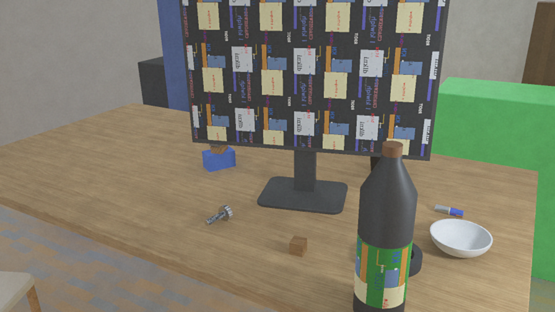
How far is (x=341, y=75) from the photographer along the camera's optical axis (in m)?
1.034

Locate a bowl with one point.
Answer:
[461, 238]

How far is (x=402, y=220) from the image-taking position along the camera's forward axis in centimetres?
67.0

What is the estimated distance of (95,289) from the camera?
207.2cm

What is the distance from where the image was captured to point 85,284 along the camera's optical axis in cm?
210.6

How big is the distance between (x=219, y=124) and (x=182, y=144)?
0.427m

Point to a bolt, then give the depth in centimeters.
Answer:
(222,215), 105.2 centimeters

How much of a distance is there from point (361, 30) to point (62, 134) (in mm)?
1212

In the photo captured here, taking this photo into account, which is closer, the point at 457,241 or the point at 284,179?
the point at 457,241

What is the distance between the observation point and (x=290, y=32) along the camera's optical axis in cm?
102.5

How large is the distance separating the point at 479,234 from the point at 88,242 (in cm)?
209.9

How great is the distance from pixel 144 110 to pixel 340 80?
1.149 meters

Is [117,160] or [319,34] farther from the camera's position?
[117,160]

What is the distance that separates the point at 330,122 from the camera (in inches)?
42.66

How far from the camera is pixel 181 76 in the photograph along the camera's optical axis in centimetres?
220.7

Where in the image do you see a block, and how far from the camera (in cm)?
(218,149), 132.0 cm

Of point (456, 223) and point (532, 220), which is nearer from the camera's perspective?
point (456, 223)

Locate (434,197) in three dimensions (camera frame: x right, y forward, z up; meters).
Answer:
(0.408, 1.162, -0.109)

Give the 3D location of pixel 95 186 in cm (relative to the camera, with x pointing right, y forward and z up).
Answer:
(-51.1, 125.3, -8.6)

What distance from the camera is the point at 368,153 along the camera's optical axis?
109.0cm
